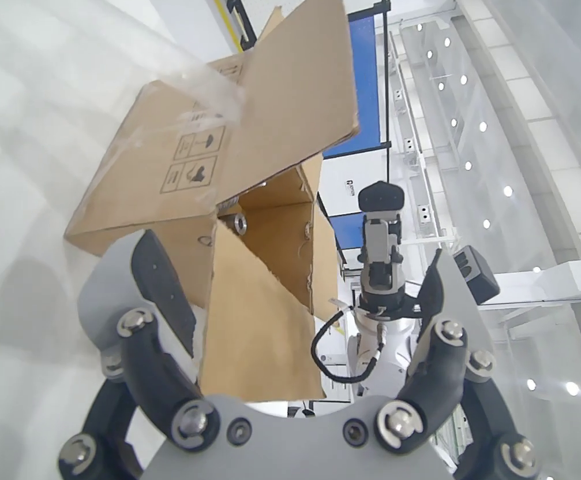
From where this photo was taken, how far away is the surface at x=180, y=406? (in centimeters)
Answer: About 6.6 cm
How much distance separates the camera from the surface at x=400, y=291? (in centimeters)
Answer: About 32.9 cm
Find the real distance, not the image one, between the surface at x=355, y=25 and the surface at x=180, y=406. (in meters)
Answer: About 2.642 m
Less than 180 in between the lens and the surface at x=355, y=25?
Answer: Yes
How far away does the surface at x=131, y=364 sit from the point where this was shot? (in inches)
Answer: About 2.8 in
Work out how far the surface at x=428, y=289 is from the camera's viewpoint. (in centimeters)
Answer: About 10.6 cm
